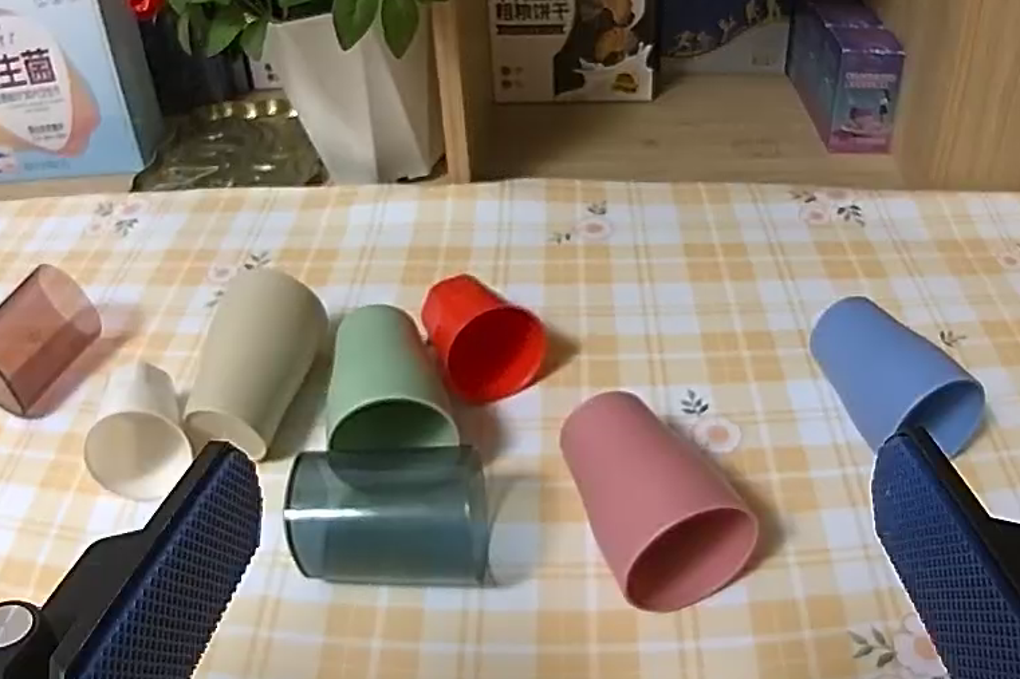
Input: Does dragging the white cup at (137, 446) rightward take it away from the middle of the image?
Output: no
Input: Is the white cup at (137, 446)'s pixel column index in the image higher than the pink cup at (642, 506)'s?
Output: no
Input: Is it true that the blue cup at (896, 381) is anywhere but the left half of the image?
Output: yes
Input: If the camera image were flipped horizontally, on which side of the pink cup at (642, 506) would the blue cup at (896, 381) appear, right or left?
Output: left
